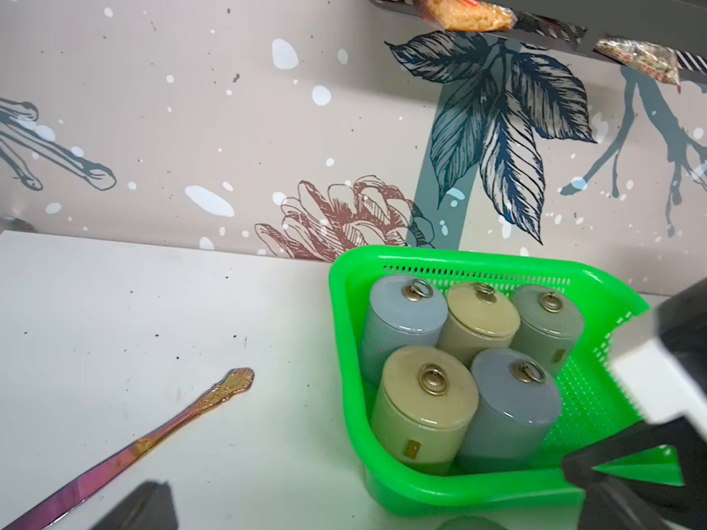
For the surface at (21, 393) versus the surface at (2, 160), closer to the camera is the surface at (21, 393).
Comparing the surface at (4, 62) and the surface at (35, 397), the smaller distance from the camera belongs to the surface at (35, 397).
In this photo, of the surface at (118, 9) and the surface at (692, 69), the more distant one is the surface at (118, 9).
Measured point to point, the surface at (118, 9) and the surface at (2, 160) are 23 centimetres apart.
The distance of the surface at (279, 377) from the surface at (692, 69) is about 49 centimetres.
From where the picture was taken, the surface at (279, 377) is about 46 centimetres away.
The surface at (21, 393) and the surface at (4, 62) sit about 34 centimetres from each other.
